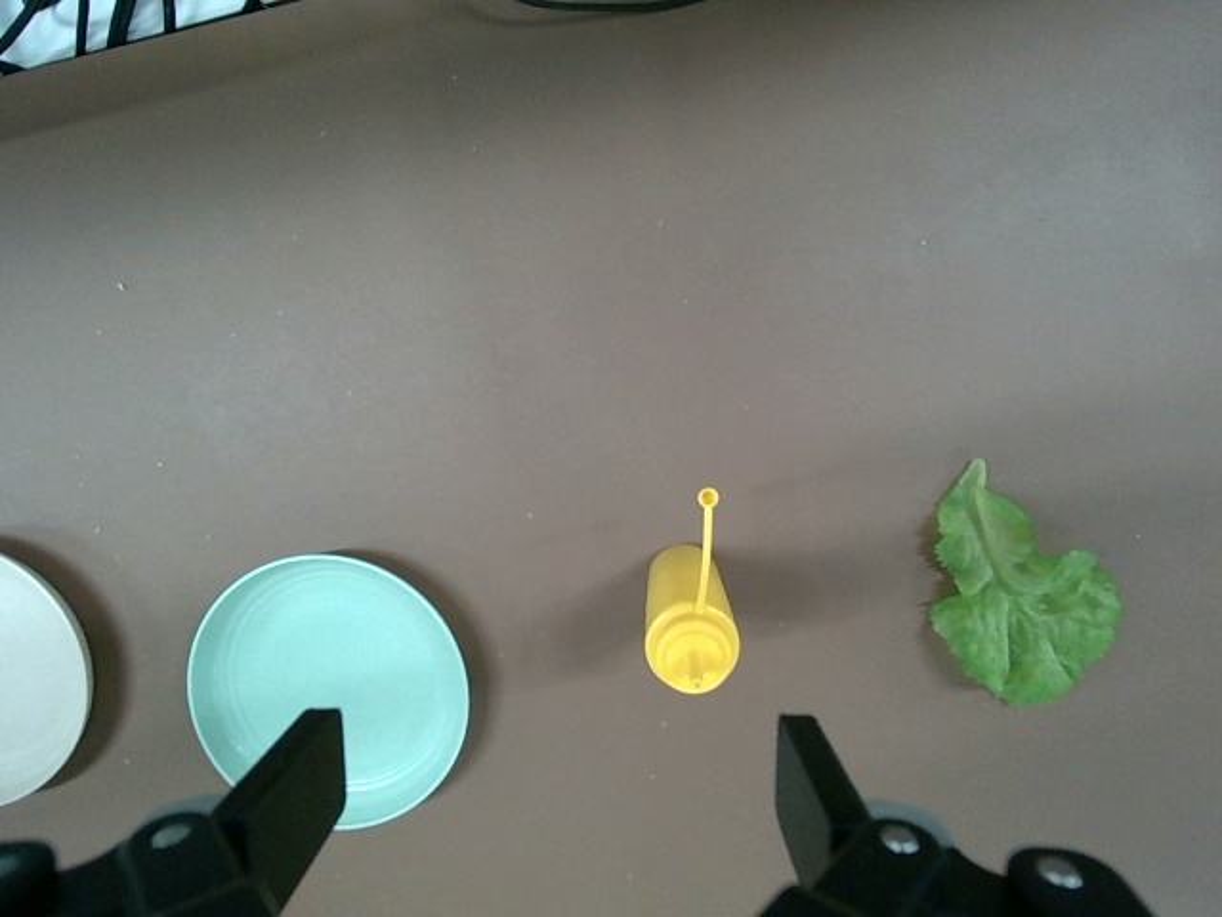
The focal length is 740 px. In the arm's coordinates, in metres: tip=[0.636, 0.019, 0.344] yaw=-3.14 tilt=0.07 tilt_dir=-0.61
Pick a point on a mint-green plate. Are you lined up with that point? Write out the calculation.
Mint-green plate: pixel (316, 629)
Going straight down, the gripper lands at: (626, 510)
Offset right in the picture ≈ -0.223 m
Offset up in the picture ≈ -0.084 m
Picture right, in the arm's axes = (cos(yaw), sin(yaw)) = (cos(-3.14), sin(-3.14)) = (-1.000, -0.002)
Picture up, in the arm's axes = (-sin(yaw), cos(yaw)) = (0.002, -1.000)
Move = offset right * picture right + offset up * picture up = -0.223 * (-1.000, -0.002) + (-0.084) * (0.002, -1.000) = (0.223, 0.084) m
New position = tip + move = (0.636, 0.019) + (0.223, 0.084) = (0.859, 0.103) m
Length of the move = sqrt(0.223^2 + 0.084^2) = 0.238 m
Lined up (within 0.02 m)? 0.238 >= 0.02, so no
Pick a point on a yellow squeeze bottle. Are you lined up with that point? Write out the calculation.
Yellow squeeze bottle: pixel (690, 619)
Going straight down, the gripper lands at: (626, 510)
Offset right in the picture ≈ 0.036 m
Offset up in the picture ≈ -0.034 m
Picture right, in the arm's axes = (cos(yaw), sin(yaw)) = (cos(-3.14), sin(-3.14)) = (-1.000, -0.002)
Picture up, in the arm's axes = (-sin(yaw), cos(yaw)) = (0.002, -1.000)
Move = offset right * picture right + offset up * picture up = 0.036 * (-1.000, -0.002) + (-0.034) * (0.002, -1.000) = (-0.036, 0.034) m
New position = tip + move = (0.636, 0.019) + (-0.036, 0.034) = (0.600, 0.053) m
Length of the move = sqrt((-0.036)^2 + 0.034^2) = 0.050 m
Lined up (within 0.02 m)? 0.050 >= 0.02, so no
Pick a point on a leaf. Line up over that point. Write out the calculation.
Leaf: pixel (1033, 616)
Going straight down, the gripper lands at: (626, 510)
Offset right in the picture ≈ 0.274 m
Offset up in the picture ≈ -0.072 m
Picture right, in the arm's axes = (cos(yaw), sin(yaw)) = (cos(-3.14), sin(-3.14)) = (-1.000, -0.002)
Picture up, in the arm's axes = (-sin(yaw), cos(yaw)) = (0.002, -1.000)
Move = offset right * picture right + offset up * picture up = 0.274 * (-1.000, -0.002) + (-0.072) * (0.002, -1.000) = (-0.274, 0.071) m
New position = tip + move = (0.636, 0.019) + (-0.274, 0.071) = (0.362, 0.090) m
Length of the move = sqrt((-0.274)^2 + 0.071^2) = 0.283 m
Lined up already (within 0.02 m)? 0.283 >= 0.02, so no
